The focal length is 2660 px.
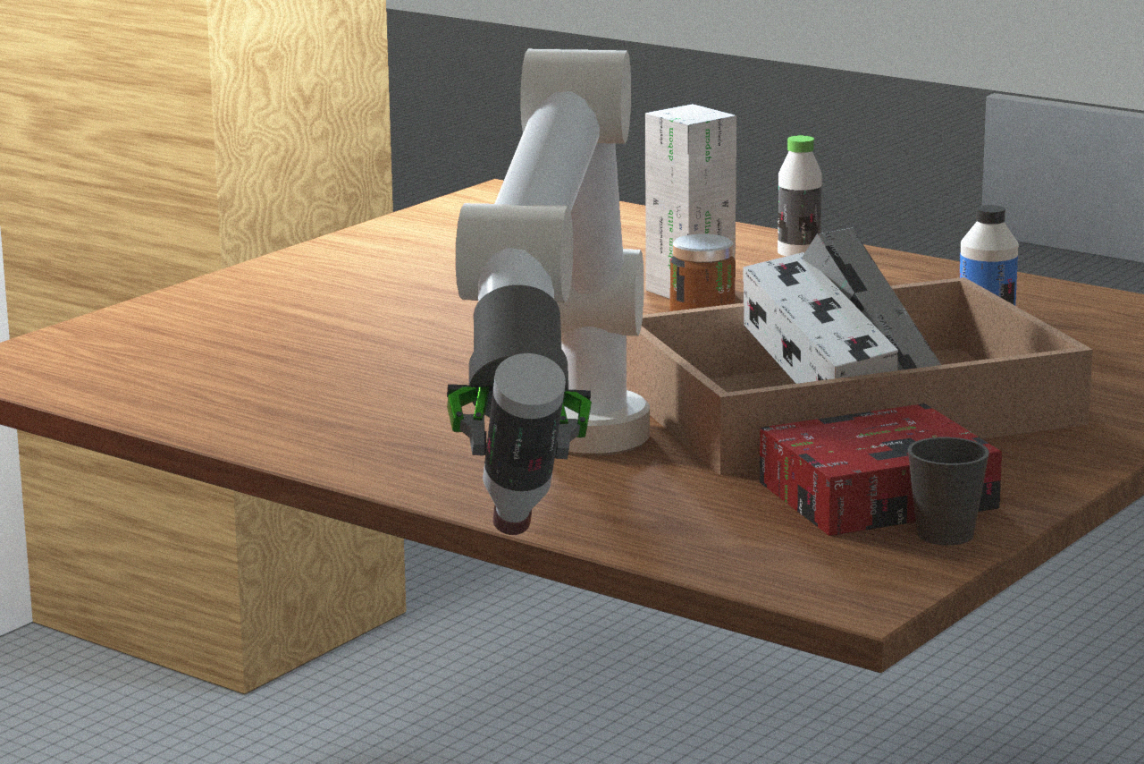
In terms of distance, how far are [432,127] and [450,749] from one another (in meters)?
3.77

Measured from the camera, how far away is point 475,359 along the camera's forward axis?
2085 millimetres

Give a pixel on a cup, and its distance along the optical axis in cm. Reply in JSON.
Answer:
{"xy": [946, 488], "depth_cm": 223.1}

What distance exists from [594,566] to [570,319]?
30.0 cm

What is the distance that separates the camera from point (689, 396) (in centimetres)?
247.1

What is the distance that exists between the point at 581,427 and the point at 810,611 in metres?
0.24

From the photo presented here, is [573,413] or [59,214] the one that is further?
[59,214]

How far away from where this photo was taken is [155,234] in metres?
3.71

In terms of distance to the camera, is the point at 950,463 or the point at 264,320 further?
the point at 264,320

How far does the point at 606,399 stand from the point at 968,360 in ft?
1.47

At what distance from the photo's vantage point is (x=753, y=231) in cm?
320.7

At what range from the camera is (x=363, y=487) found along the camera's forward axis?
2401 mm

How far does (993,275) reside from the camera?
2814 mm

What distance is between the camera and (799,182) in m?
3.07

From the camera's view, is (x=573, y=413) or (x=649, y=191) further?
(x=649, y=191)

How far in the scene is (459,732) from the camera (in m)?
3.74

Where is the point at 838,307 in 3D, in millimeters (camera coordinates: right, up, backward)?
(254, 71, -2531)

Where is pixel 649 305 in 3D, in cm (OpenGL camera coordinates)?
(8.5, 8.4, -292.2)
